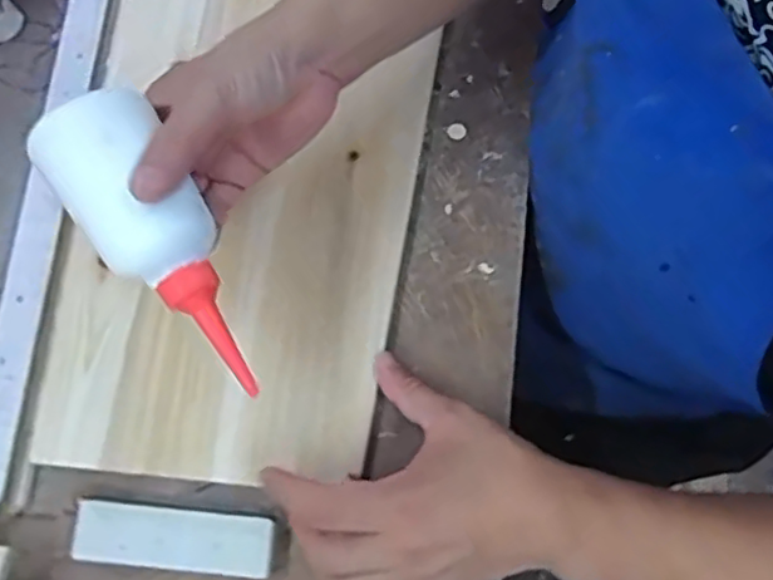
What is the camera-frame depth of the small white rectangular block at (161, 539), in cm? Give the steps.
Opposite edges: (74, 530), (274, 550)
Actual size across the view ≈ 11.6 cm
Size in the image = √((274 - 74)² + (550 - 530)²) = 201 px
Focal length ≈ 730 px
Distance from the camera = focal length · actual size / size in the image = 730 · 11.6 / 201 = 42.1 cm
